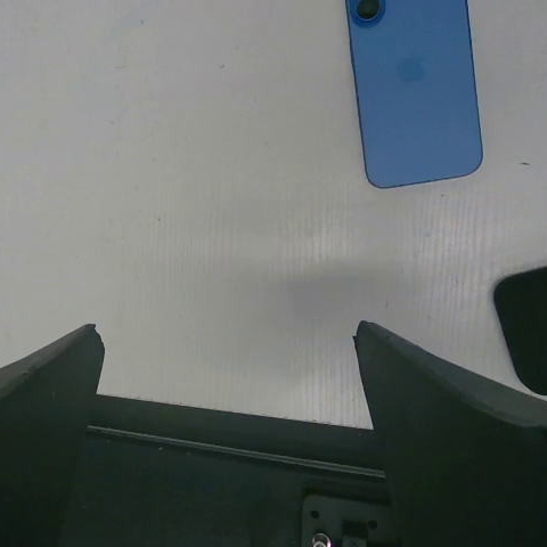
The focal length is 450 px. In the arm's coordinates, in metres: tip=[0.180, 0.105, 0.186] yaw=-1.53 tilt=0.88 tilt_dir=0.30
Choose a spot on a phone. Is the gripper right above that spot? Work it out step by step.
Phone: at (409, 45)
Where the gripper would land: (304, 293)
Error right in the picture ≈ 0.068 m
Error up in the picture ≈ 0.160 m
Picture right, in the arm's axes = (cos(yaw), sin(yaw)) = (cos(-1.53), sin(-1.53)) = (0.041, -0.999)
Picture up, in the arm's axes = (-sin(yaw), cos(yaw)) = (0.999, 0.041)
Move = error right × picture right + error up × picture up = 0.068 × (0.041, -0.999) + 0.160 × (0.999, 0.041) = (0.163, -0.061) m
New position = tip + move = (0.180, 0.105) + (0.163, -0.061) = (0.343, 0.044) m
Distance to move = √(0.163² + (-0.061)²) = 0.174 m
Lined up (within 0.02 m)? 0.174 ≥ 0.02, so no
